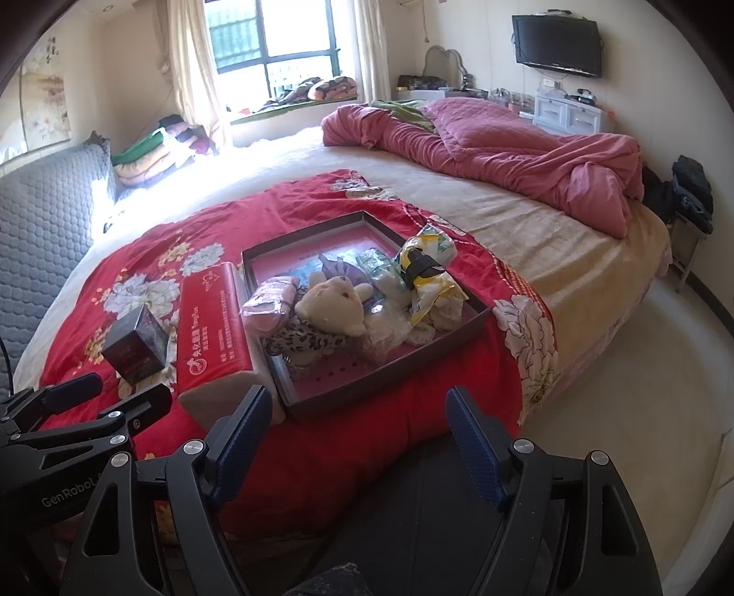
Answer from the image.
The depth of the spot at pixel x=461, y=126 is 71.3 cm.
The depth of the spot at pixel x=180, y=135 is 163.9 cm.
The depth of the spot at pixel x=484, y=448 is 7.7 cm.
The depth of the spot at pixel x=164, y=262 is 52.4 cm.
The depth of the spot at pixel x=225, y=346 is 21.1 cm.
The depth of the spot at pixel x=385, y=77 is 225.3 cm.
